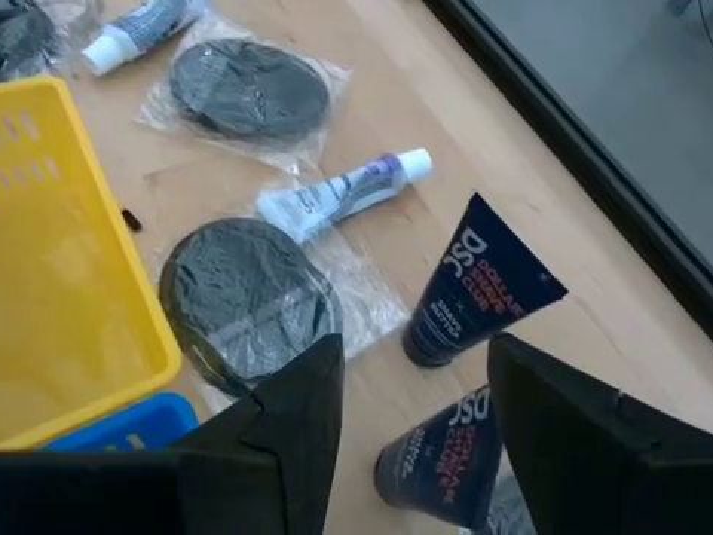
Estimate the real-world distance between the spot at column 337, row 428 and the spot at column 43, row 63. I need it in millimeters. I get 301 millimeters.
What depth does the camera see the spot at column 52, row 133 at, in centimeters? I'd say 22.3 centimeters.
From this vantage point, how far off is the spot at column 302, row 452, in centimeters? The camera is 6.8 centimeters from the spot at column 302, row 452.
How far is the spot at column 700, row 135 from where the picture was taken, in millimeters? Around 1763 millimeters.
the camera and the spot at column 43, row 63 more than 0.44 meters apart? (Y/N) N.
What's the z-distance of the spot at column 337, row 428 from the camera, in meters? 0.094 meters.
